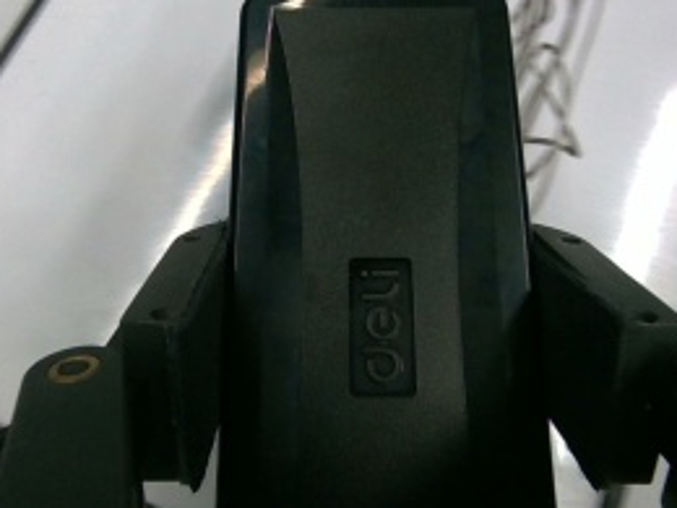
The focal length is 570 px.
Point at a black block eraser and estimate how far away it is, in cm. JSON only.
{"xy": [378, 269], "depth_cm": 8.0}
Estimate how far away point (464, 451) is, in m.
0.07
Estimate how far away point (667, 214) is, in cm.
12.0
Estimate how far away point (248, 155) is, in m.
0.09
